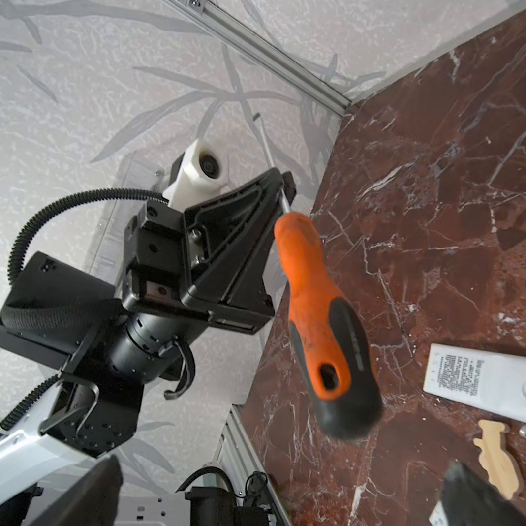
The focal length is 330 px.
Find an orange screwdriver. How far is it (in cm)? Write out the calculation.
Pixel: (328, 335)
Edges: (289, 325), (350, 305)
Size in pixels = sqrt((350 - 289)^2 + (325 - 305)^2) = 64 px
True size: about 2.4 cm
Depth = focal length * true size / size in pixels = 330 * 2.4 / 64 = 12.4 cm
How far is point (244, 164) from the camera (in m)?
0.751
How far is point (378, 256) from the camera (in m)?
0.503
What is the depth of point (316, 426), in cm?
51.8
